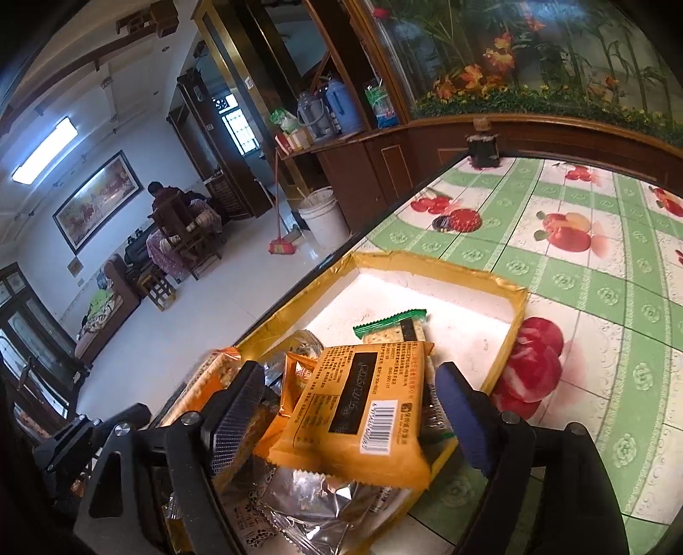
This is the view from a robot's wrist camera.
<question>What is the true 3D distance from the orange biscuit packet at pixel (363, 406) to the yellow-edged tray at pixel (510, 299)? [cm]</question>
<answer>Roughly 11.9 cm.</answer>
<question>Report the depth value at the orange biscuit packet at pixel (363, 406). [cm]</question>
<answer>Close to 12.5 cm.</answer>
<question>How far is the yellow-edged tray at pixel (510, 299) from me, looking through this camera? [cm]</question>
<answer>I'd say 15.5 cm.</answer>
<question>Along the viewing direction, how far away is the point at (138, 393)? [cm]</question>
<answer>About 160.5 cm from the camera.</answer>
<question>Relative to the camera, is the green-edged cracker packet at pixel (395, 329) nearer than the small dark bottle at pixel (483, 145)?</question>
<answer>yep</answer>
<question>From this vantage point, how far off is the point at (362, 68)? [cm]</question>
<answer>Somewhere near 106.3 cm.</answer>
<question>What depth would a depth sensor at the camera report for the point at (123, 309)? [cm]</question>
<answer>It's roughly 303.1 cm from the lens.</answer>
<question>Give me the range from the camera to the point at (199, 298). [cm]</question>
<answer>The depth is 233.1 cm.</answer>
